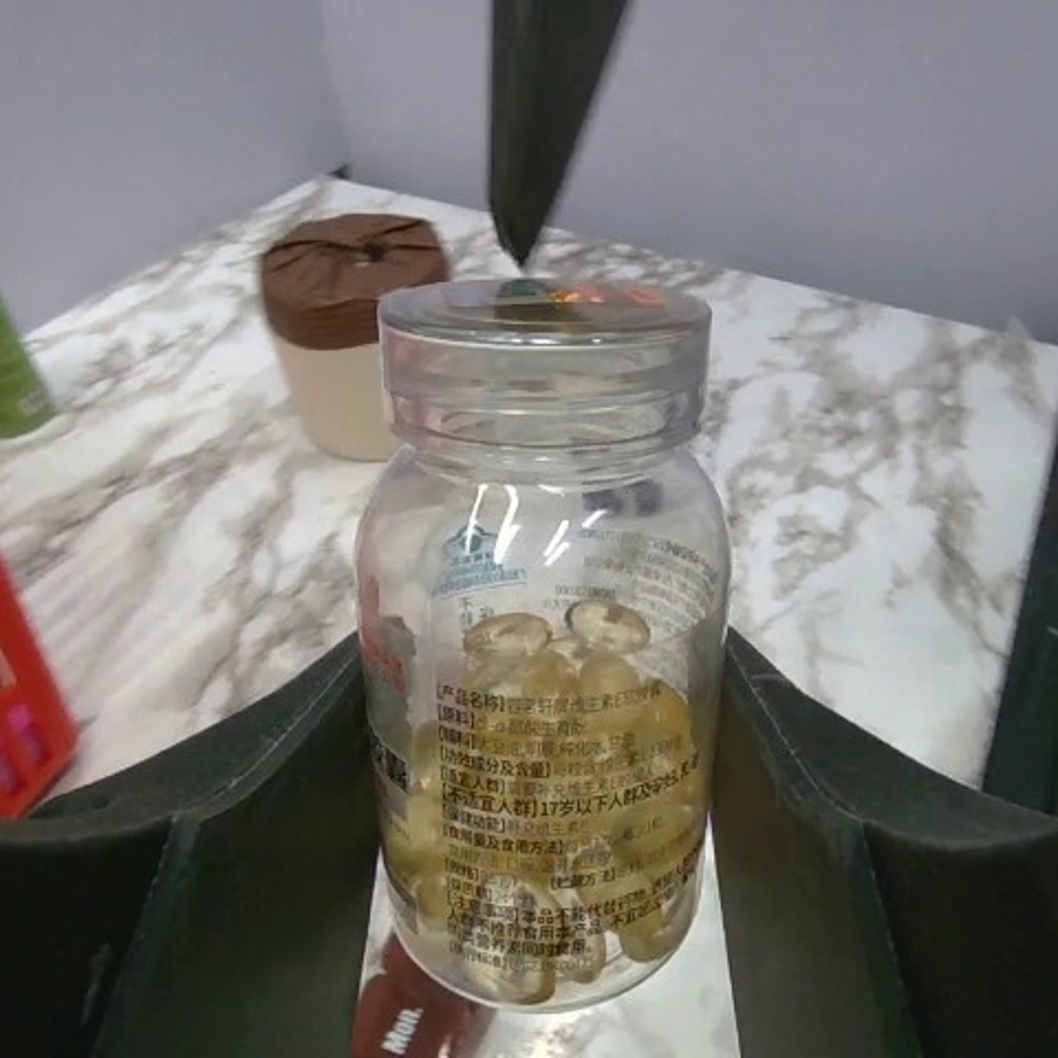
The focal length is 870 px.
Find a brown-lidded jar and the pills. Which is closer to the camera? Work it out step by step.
Brown-lidded jar: at (347, 331), depth ≈ 46.9 cm
Pills: at (536, 750), depth ≈ 10.3 cm
Depths: 10.3 < 46.9
Closer to the camera: pills
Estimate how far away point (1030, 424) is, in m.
0.565
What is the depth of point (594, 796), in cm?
10.6
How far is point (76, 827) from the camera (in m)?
0.066
